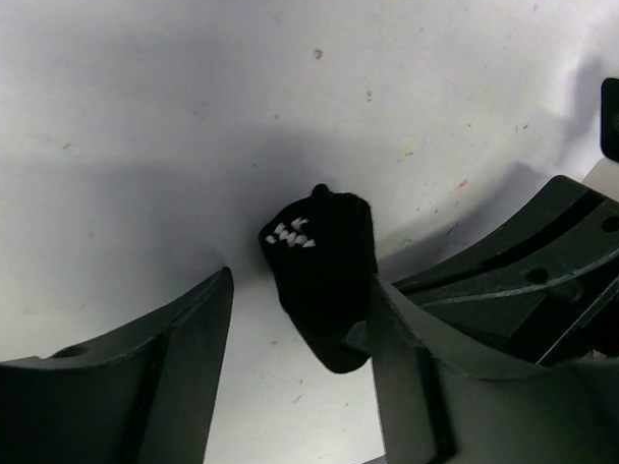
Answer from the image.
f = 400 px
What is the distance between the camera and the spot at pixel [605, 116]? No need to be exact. Approx. 19 centimeters
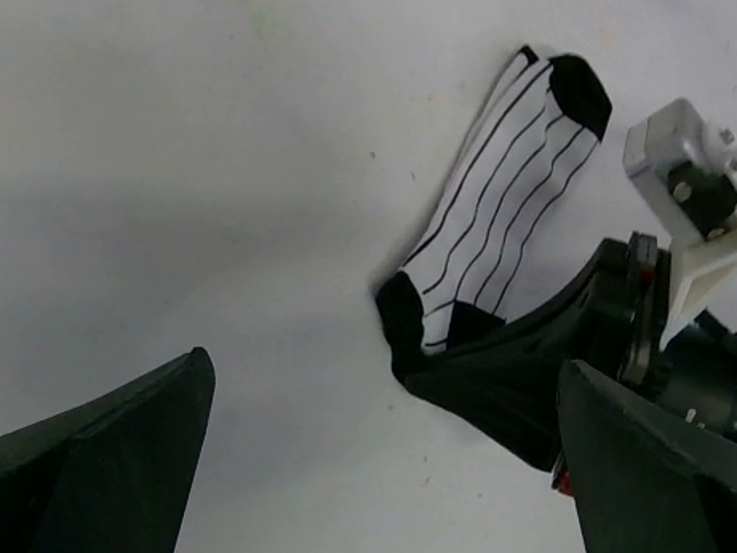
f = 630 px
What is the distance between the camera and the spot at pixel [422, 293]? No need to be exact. Approx. 32 centimeters
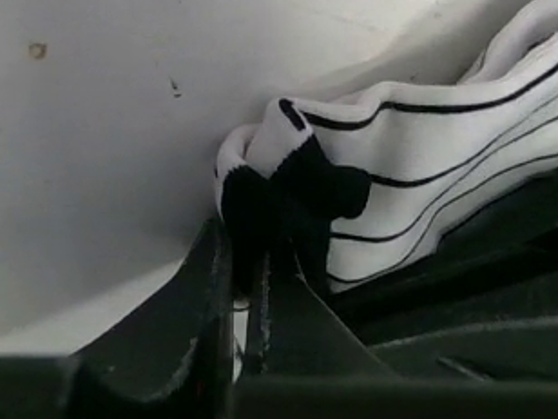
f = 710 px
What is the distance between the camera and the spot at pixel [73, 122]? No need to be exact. Approx. 12 centimeters
